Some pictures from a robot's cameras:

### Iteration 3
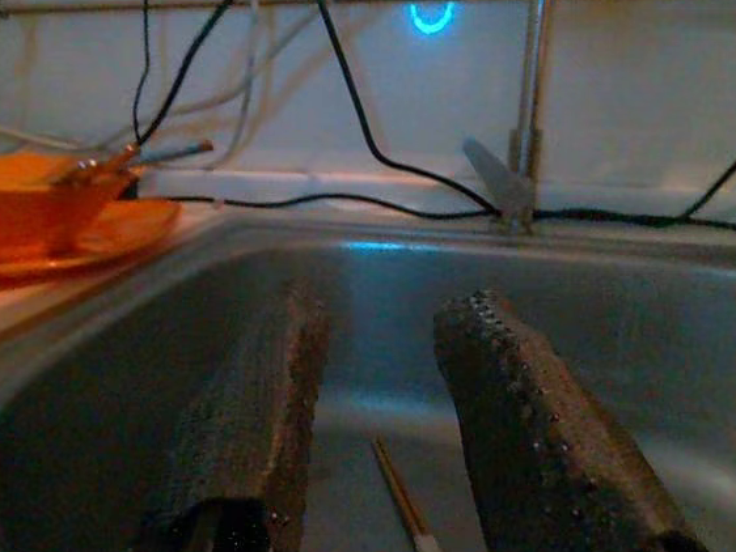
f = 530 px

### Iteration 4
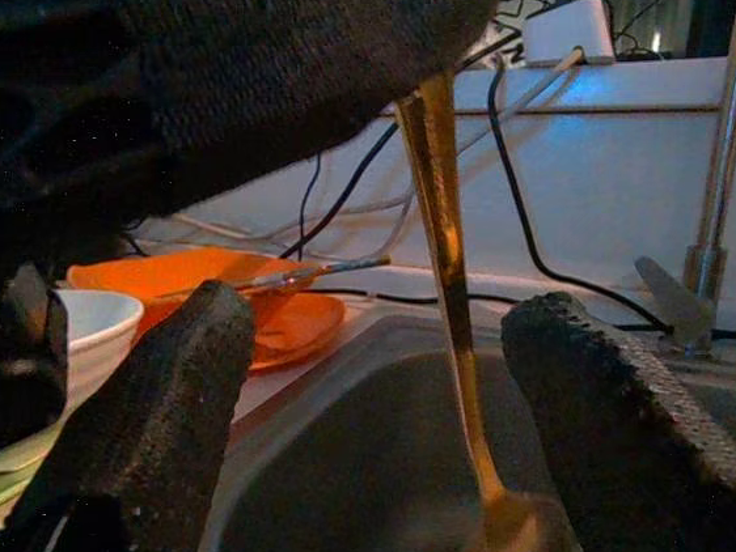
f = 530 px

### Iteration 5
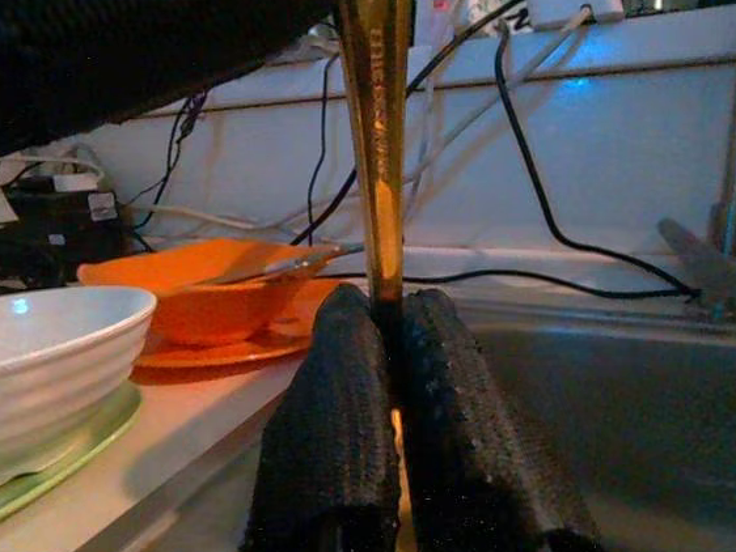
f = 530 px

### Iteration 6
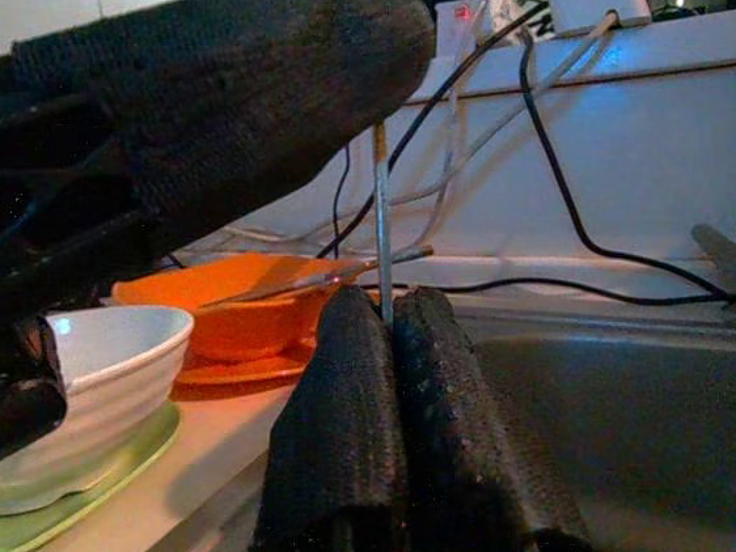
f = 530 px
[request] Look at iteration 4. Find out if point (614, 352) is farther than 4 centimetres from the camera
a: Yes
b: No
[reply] a
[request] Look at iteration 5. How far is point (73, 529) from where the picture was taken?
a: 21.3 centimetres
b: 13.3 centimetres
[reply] a
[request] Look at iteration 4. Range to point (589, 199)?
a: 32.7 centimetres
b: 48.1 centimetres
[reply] b
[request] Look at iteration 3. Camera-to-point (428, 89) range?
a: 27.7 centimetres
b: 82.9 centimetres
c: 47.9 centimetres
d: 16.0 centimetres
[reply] c
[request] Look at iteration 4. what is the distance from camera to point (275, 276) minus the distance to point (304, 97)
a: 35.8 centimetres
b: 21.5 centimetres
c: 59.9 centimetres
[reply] a
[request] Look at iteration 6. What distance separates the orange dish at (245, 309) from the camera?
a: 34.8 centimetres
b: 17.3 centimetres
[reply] a
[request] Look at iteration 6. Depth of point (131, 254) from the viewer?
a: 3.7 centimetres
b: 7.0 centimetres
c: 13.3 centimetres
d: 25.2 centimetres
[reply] b
